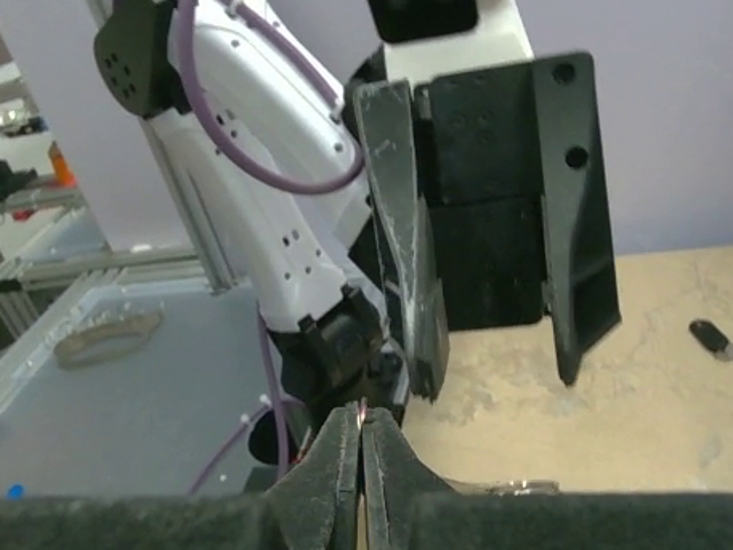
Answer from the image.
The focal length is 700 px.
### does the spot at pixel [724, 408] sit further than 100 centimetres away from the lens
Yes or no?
no

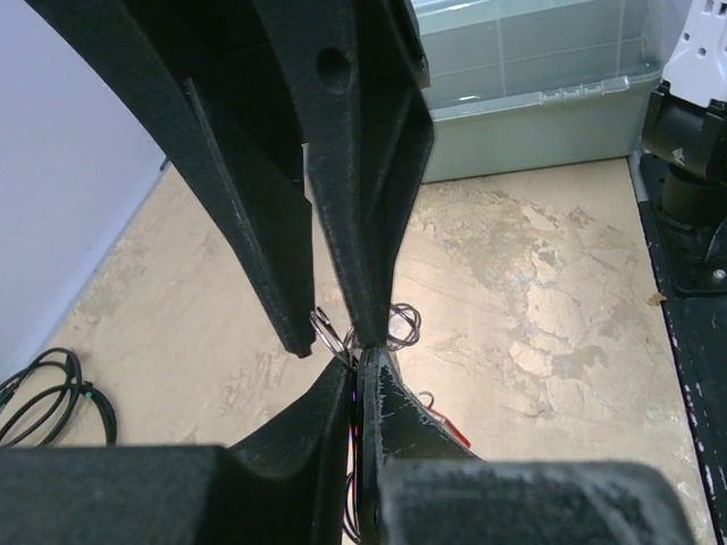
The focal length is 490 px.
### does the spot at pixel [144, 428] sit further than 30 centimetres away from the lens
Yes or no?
yes

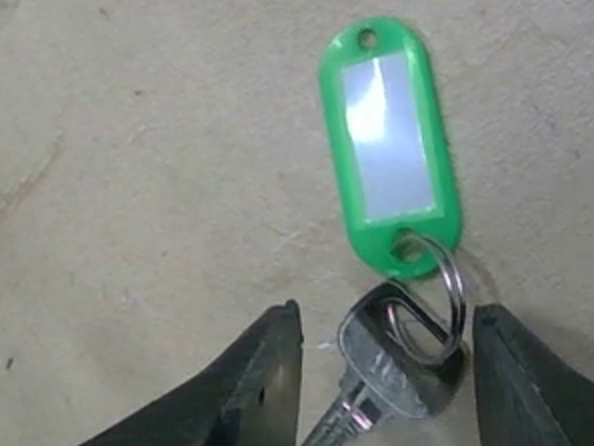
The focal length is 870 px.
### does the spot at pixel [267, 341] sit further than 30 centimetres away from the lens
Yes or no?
no

